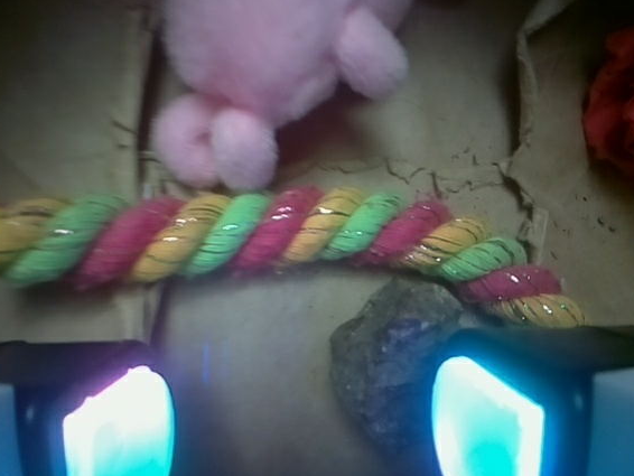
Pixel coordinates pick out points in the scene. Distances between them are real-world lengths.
distance from pixel [37, 74] to pixel [173, 236] is roughly 55 mm
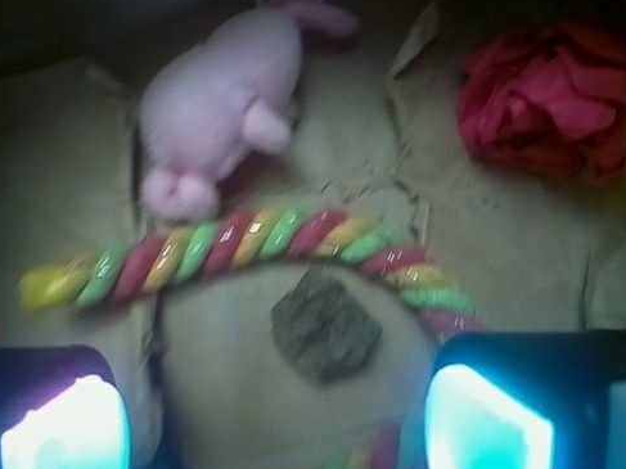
distance from the brown paper bag seen at [23, 167] to the crumpled red paper ball seen at [548, 100] is roughly 175 mm
